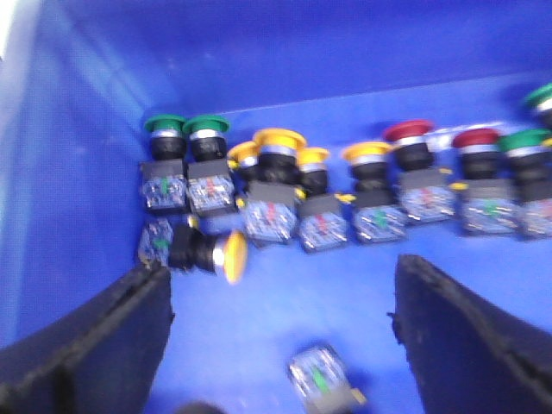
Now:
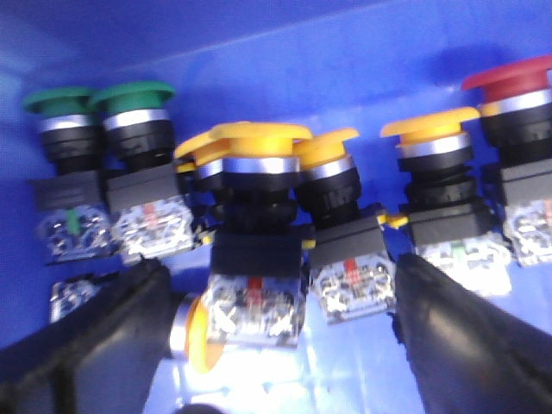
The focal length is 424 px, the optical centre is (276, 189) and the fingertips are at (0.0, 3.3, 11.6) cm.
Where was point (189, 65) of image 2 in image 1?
[236, 117]
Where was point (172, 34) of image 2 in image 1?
[233, 97]
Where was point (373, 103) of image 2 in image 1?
[337, 144]
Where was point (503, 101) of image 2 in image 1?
[403, 140]
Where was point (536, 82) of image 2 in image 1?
[418, 131]
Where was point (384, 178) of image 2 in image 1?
[339, 185]
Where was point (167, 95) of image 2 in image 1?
[225, 125]
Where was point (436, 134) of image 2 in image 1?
[369, 153]
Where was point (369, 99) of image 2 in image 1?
[334, 142]
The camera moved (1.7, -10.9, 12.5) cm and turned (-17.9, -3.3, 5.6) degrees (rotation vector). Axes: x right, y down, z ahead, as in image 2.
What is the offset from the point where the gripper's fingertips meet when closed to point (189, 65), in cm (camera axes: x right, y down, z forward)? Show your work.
Same point in image 1: (236, 117)
Lens distortion: small
With the camera's turn undone = (236, 117) rotated by (17.9, 3.3, -5.6) degrees = (243, -27)
Disparity in y = -27 − 65 = -92 px
Pixels from centre = -27 − 189 = -216 px
Depth = (focal length × move down − pixels from centre × move ahead) ÷ disparity = (424 × (-10.9) − (-216) × 12.5) ÷ (-92) = (-4621.6 − (-2700)) ÷ (-92) = -1921.6 ÷ (-92) = 20.9 cm
Right of the camera = (x − centre x) × depth ÷ focal length = (189 − 276) × 20.9 ÷ 424 = -4.3 cm
Down from the camera = (y − centre y) × depth ÷ focal length = (65 − 189) × 20.9 ÷ 424 = -6.1 cm
Offset = (right, down, depth) − fingertips = (-4.3, -6.1, 20.9) − (0.0, 3.3, 11.6) = (-4.3, -9.4, 9.3) cm
Is that point where the fingertips would close? no
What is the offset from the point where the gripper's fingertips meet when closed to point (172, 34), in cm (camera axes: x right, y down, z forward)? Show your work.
Same point in image 1: (233, 97)
Lens distortion: small
With the camera's turn undone = (233, 97) rotated by (17.9, 3.3, -5.6) degrees = (237, -52)
Disparity in y = -52 − 34 = -86 px
Pixels from centre = -52 − 189 = -241 px
Depth = (focal length × move down − pixels from centre × move ahead) ÷ disparity = (424 × (-10.9) − (-241) × 12.5) ÷ (-86) = (-4621.6 − (-3012.5)) ÷ (-86) = -1609.1 ÷ (-86) = 18.7 cm
Right of the camera = (x − centre x) × depth ÷ focal length = (172 − 276) × 18.7 ÷ 424 = -4.6 cm
Down from the camera = (y − centre y) × depth ÷ focal length = (34 − 189) × 18.7 ÷ 424 = -6.8 cm
Offset = (right, down, depth) − fingertips = (-4.6, -6.8, 18.7) − (0.0, 3.3, 11.6) = (-4.6, -10.1, 7.1) cm
Is that point where the fingertips would close? no
